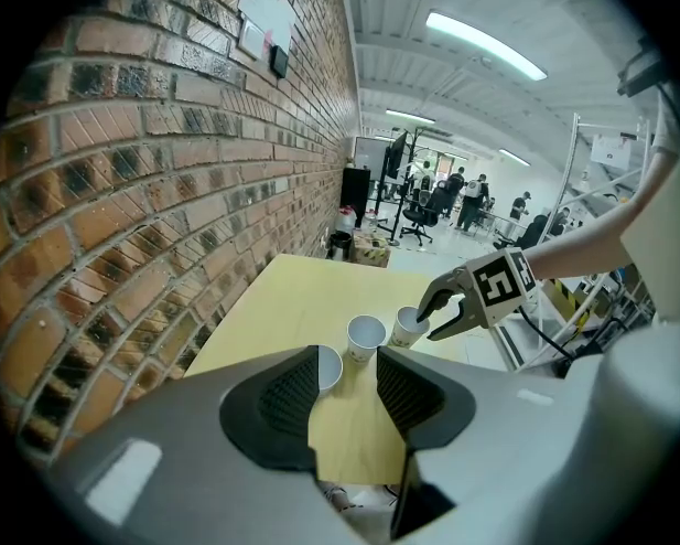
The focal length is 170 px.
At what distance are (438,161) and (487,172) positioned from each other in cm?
145.0

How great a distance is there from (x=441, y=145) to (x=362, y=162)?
2805 mm

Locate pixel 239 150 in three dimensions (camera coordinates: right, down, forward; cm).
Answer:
(-24.9, -29.7, 31.7)

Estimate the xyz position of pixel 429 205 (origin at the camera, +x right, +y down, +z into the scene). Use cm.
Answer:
(150.9, -112.8, 249.1)

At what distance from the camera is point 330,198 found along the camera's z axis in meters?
1.605

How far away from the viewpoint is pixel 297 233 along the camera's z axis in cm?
87.3

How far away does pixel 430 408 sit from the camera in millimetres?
58

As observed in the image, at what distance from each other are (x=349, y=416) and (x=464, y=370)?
0.901ft

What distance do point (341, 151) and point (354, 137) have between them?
171.8 centimetres

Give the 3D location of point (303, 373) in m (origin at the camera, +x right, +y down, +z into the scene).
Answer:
(-0.024, 0.065, 0.097)

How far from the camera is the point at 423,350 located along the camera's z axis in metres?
0.356

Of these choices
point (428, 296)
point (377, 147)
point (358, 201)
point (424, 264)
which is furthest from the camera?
point (377, 147)

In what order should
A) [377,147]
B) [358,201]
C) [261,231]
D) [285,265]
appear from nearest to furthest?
[261,231], [285,265], [358,201], [377,147]

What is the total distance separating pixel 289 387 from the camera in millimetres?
82

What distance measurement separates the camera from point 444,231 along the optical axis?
11.412 feet

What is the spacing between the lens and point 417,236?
2.945m

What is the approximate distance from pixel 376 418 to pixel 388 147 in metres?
3.172

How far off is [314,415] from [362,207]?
2.538 meters

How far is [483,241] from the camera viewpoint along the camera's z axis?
3.350 m

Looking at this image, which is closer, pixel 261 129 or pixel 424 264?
pixel 261 129

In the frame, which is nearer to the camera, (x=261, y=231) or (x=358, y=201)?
(x=261, y=231)

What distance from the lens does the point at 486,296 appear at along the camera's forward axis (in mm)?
170
